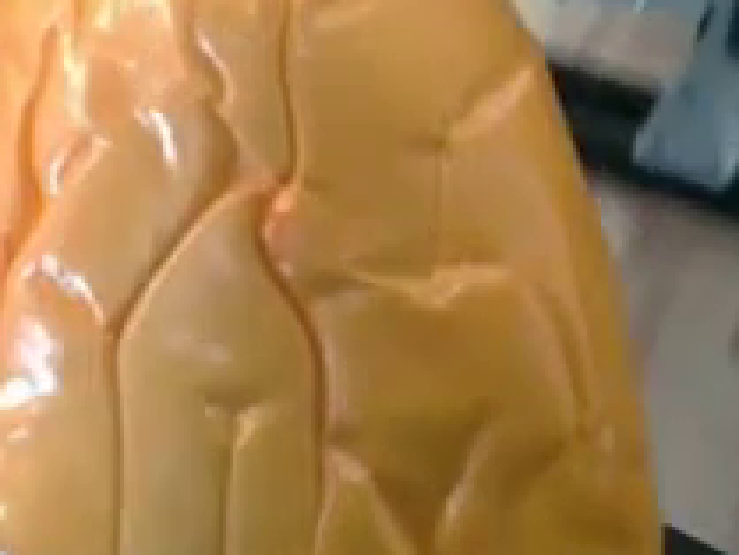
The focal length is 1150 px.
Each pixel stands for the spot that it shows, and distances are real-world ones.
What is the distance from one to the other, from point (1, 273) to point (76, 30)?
0.018 meters

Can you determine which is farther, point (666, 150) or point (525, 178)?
point (666, 150)

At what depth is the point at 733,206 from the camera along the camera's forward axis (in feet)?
2.067

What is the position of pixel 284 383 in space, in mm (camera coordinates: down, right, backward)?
(6, -5, -65)

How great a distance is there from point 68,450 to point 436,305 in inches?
0.91

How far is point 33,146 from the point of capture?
73 millimetres

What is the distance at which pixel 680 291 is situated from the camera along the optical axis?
590mm

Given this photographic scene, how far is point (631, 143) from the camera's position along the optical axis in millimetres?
649

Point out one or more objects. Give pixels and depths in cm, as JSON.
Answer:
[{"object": "yellow-orange oblong fruit", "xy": [298, 383], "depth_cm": 6.5}]

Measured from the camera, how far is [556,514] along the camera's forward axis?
67 mm

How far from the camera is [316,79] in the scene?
71 millimetres

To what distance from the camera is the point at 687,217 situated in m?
0.632

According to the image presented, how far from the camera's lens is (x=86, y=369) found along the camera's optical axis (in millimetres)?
66

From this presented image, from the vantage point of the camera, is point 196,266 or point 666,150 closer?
point 196,266

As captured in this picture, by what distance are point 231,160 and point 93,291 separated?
0.011m

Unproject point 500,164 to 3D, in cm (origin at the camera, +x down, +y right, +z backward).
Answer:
(-0.7, 0.8, -7.4)

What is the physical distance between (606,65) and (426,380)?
68.0 cm
